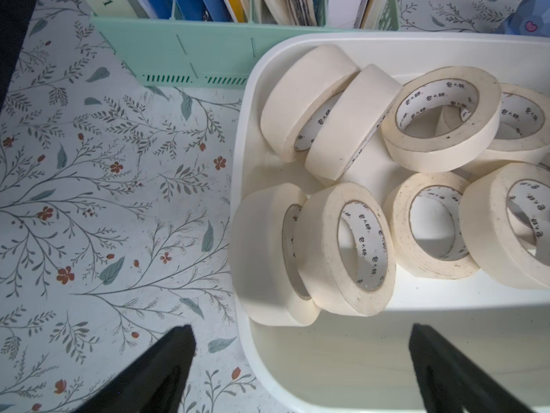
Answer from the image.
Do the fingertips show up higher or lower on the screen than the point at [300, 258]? lower
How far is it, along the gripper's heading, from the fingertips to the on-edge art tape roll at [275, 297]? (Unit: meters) 0.054 m
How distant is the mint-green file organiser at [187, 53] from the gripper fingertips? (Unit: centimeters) 30.5 cm
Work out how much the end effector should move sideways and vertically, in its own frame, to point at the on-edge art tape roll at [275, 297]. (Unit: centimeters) left 1.6 cm / down 3.8 cm
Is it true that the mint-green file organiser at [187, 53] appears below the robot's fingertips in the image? no
